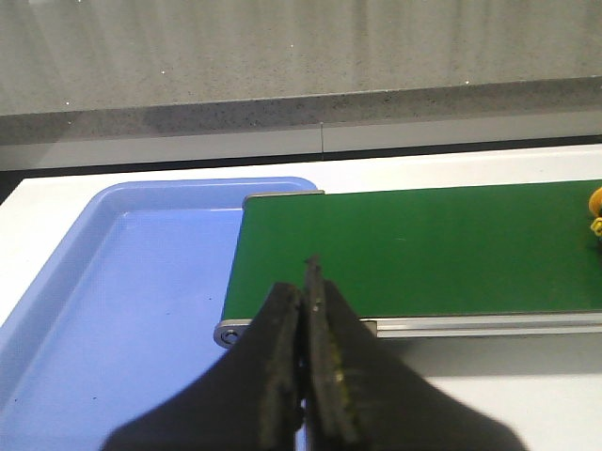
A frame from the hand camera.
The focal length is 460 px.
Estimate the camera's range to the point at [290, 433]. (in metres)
0.081

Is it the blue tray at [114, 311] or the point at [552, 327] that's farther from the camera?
blue tray at [114, 311]

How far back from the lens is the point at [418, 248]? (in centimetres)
37.5

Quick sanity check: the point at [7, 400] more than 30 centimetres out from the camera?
Yes

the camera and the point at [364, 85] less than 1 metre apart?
Yes

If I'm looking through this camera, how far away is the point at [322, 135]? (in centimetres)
60.5

